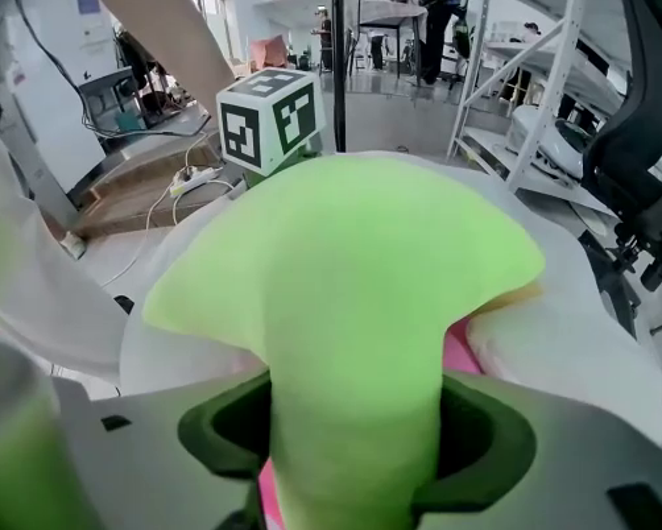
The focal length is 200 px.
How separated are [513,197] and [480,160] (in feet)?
2.209

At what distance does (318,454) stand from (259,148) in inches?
8.06

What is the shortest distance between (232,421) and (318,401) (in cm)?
3.7

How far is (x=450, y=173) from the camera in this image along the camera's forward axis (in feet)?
1.355

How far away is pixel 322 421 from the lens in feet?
0.231

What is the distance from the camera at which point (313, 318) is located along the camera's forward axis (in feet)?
0.263

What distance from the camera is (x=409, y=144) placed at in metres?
1.089

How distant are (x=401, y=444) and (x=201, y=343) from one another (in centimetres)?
27.2

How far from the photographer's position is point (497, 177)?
68.0cm

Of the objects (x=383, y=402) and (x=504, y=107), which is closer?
(x=383, y=402)

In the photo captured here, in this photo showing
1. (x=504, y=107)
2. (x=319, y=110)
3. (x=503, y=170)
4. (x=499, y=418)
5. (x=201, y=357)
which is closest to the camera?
(x=499, y=418)

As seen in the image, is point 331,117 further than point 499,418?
Yes

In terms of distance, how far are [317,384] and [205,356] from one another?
236mm

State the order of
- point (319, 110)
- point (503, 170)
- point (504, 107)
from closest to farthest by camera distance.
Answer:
1. point (319, 110)
2. point (503, 170)
3. point (504, 107)

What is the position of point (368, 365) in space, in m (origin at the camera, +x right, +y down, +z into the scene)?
(0.014, 0.039, 0.071)

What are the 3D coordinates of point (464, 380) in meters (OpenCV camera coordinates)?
(0.056, 0.050, 0.068)

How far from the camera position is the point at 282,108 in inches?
5.43

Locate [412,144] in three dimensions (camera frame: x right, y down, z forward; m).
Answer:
(0.491, -0.758, 1.084)

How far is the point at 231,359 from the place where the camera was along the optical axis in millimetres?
234

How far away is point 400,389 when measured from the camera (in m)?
0.069

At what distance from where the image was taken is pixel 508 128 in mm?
871

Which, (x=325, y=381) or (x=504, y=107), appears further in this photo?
(x=504, y=107)

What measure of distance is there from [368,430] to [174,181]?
1.059 metres
